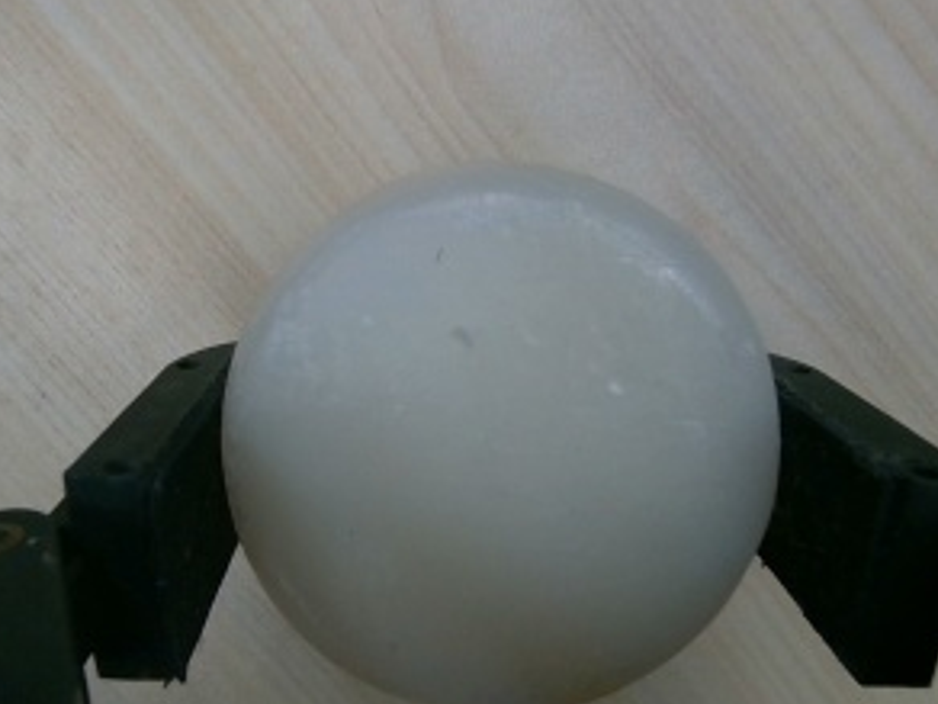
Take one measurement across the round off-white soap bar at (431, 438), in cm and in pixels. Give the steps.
Actual span ≈ 6.3 cm
Endpoints: (226, 438), (775, 438)
Apparent span = 775 - 226 = 549 px
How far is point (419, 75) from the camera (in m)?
0.130
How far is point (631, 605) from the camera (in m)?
0.075
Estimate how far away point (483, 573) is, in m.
0.074
